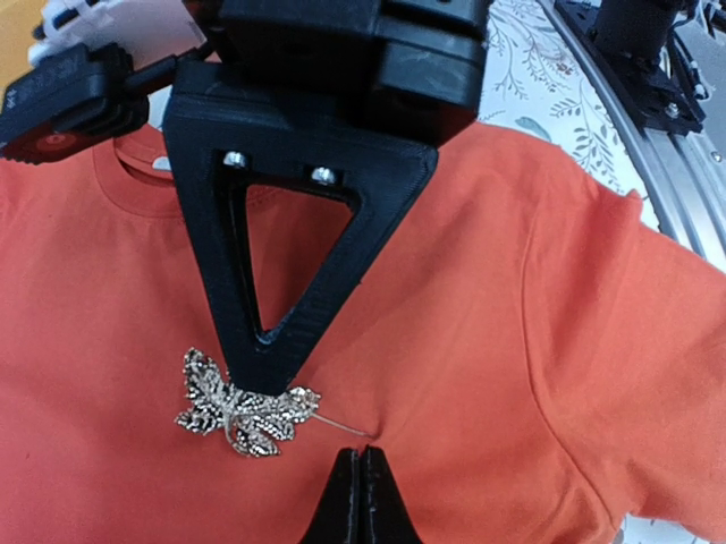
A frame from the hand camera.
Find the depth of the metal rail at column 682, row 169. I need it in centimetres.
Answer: 18.5 centimeters.
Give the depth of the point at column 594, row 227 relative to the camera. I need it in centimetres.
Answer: 15.7 centimeters.
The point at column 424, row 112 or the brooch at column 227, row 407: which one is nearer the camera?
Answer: The point at column 424, row 112.
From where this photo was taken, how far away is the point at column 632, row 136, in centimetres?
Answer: 19.9 centimeters.
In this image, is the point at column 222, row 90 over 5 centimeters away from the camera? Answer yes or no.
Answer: Yes.
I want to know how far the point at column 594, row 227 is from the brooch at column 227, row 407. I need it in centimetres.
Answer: 16.8 centimeters.
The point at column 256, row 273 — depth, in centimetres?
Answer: 15.9 centimeters.
